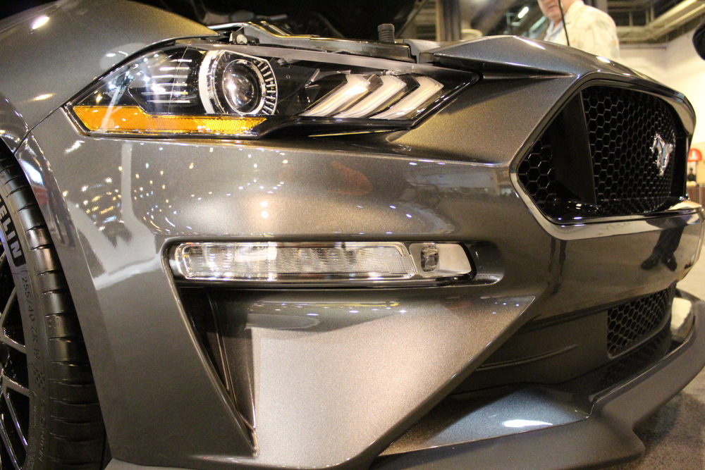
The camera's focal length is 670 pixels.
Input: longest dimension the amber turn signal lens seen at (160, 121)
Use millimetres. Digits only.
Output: 278
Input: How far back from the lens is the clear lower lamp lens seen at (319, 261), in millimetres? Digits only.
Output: 964
